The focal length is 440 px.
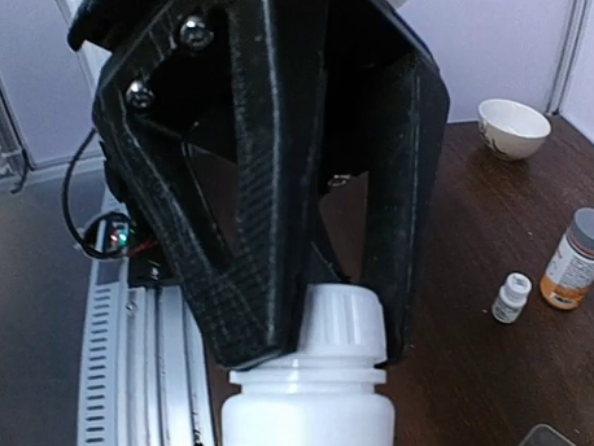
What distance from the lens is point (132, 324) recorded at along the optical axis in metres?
0.43

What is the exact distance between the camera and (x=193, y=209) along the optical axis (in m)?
0.08

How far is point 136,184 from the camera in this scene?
8.9 cm

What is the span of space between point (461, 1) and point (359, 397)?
73.2 cm

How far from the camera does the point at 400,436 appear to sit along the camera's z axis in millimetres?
336

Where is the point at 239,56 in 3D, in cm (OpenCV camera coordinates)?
(-1.0, -2.8, 7.1)

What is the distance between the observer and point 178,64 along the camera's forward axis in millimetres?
85

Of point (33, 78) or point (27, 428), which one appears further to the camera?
point (33, 78)

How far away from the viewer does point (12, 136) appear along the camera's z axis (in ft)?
1.95

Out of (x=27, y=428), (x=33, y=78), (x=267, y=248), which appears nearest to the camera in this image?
(x=267, y=248)

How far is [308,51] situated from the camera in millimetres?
72

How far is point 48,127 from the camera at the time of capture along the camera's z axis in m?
0.62

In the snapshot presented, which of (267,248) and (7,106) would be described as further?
(7,106)

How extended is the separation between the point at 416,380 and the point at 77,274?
1.294 ft

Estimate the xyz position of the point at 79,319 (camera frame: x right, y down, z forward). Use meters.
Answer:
(-0.236, 0.103, 0.430)

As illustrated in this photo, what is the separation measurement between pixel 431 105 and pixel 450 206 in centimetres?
47.2

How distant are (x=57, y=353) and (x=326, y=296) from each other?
1.417 feet

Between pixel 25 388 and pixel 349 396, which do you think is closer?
pixel 349 396

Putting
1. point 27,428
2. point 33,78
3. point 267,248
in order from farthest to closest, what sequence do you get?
point 33,78 > point 27,428 > point 267,248

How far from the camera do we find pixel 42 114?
1.966 ft

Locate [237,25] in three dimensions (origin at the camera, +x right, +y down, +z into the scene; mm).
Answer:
(-10, -34, 71)

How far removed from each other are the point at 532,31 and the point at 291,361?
846mm

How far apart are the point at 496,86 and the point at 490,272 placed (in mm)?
451
